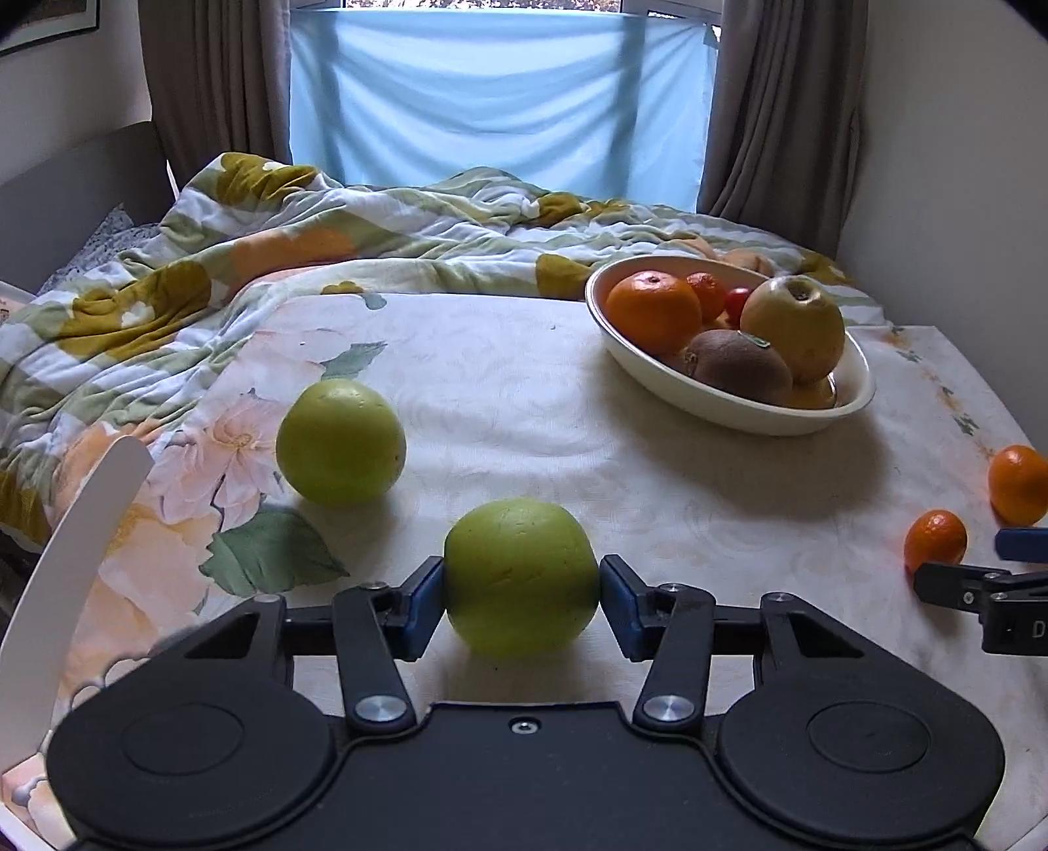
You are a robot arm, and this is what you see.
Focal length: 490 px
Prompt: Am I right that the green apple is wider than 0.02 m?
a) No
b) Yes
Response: b)

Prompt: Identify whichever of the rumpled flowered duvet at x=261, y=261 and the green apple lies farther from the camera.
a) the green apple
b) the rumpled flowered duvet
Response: b)

